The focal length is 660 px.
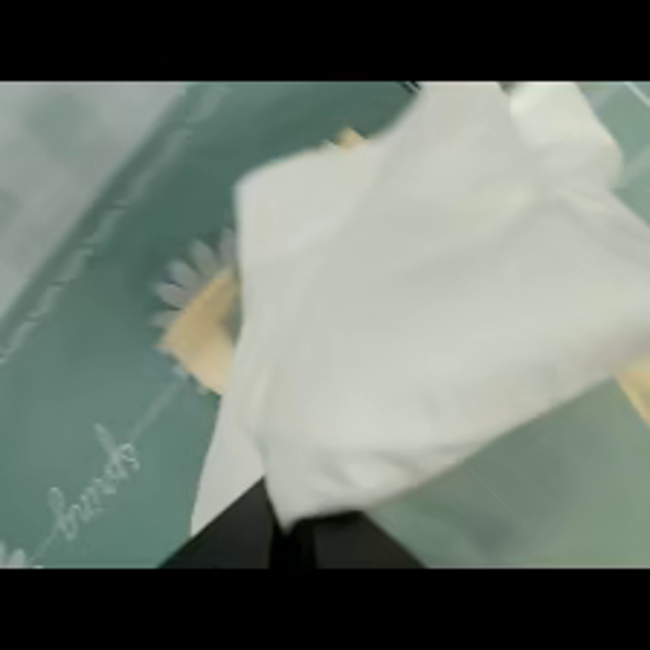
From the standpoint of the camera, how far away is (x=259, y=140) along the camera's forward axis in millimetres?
455

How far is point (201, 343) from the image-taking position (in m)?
0.492

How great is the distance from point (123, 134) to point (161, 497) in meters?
0.273

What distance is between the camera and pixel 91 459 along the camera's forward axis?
0.523 metres

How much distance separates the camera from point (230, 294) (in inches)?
18.94

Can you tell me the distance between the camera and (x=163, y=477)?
51.6cm

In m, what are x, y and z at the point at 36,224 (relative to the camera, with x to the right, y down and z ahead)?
(-0.185, -0.103, 0.500)

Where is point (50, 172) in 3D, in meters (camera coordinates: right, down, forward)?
(-0.171, -0.139, 0.492)

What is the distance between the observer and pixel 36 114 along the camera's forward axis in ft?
1.596

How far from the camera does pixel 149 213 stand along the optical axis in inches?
18.99

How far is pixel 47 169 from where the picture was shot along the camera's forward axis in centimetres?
49.2

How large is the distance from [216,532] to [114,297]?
37.6 centimetres

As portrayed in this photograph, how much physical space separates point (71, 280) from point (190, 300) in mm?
95

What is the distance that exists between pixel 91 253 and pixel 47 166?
0.071 meters

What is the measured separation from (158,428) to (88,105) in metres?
0.240

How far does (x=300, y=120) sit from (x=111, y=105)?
0.136 metres

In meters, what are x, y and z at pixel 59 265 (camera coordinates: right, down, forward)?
(-0.168, -0.072, 0.502)

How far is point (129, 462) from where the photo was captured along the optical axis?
0.519 meters
